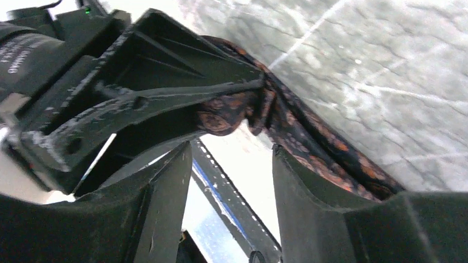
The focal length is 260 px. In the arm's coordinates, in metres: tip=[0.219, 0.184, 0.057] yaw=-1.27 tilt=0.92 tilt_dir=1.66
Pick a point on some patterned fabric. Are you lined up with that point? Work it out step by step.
Patterned fabric: at (278, 114)
Going straight down, the gripper lands at: (285, 118)
Gap right in the picture ~ -0.007 m
Gap up in the picture ~ -0.001 m
Picture right, in the arm's axes = (cos(yaw), sin(yaw)) = (cos(-1.27), sin(-1.27)) = (0.296, -0.955)
Picture up, in the arm's axes = (-sin(yaw), cos(yaw)) = (0.955, 0.296)
Move = gap right * picture right + gap up * picture up = -0.007 * (0.296, -0.955) + (-0.001) * (0.955, 0.296) = (-0.003, 0.006) m
New position = tip + move = (0.219, 0.184) + (-0.003, 0.006) = (0.216, 0.190) m
Distance to move = sqrt((-0.003)**2 + 0.006**2) = 0.007 m
Lined up (within 0.02 m)? 0.007 < 0.02, so yes
